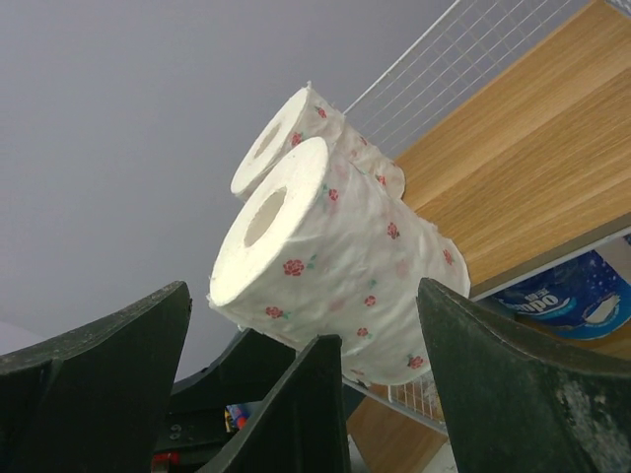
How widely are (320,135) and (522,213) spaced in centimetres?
15.2

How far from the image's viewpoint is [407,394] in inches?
15.21

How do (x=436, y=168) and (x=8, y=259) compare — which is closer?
(x=436, y=168)

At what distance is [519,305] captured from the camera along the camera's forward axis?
0.982 ft

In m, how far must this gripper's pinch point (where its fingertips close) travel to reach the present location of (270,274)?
0.026

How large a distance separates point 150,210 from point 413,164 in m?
0.481

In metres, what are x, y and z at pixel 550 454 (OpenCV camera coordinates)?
(0.040, 0.037, 0.066)

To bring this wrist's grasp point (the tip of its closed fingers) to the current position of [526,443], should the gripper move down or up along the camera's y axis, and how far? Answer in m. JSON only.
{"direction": "down", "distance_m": 0.018}

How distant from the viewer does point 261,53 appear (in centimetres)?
48.4

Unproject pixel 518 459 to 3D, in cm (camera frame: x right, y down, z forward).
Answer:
(3.9, 4.3, 7.5)

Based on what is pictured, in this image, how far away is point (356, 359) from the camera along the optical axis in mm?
205

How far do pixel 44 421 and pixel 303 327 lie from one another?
127 mm

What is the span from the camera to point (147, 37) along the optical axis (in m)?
0.492

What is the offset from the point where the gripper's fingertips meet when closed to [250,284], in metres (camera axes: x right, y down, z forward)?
(-0.024, 0.001, 0.025)

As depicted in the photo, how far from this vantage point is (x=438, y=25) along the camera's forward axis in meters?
0.307

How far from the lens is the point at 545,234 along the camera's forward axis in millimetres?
204

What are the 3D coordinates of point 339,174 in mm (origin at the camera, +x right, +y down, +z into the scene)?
(10, -29, 180)

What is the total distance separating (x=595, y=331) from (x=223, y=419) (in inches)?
11.22

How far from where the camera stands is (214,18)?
18.20 inches

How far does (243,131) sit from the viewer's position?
558 mm

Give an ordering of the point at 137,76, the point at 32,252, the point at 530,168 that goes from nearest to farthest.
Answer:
the point at 530,168, the point at 137,76, the point at 32,252

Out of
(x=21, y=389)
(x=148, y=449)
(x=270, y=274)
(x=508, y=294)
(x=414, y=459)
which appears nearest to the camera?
(x=21, y=389)

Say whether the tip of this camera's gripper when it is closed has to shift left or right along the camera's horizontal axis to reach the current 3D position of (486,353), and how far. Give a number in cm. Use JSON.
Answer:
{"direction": "right", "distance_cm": 4.4}

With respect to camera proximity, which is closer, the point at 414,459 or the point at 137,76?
the point at 137,76

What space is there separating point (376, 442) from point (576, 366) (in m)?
0.765

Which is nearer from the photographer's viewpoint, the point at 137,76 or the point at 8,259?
the point at 137,76

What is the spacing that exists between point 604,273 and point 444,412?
226 mm
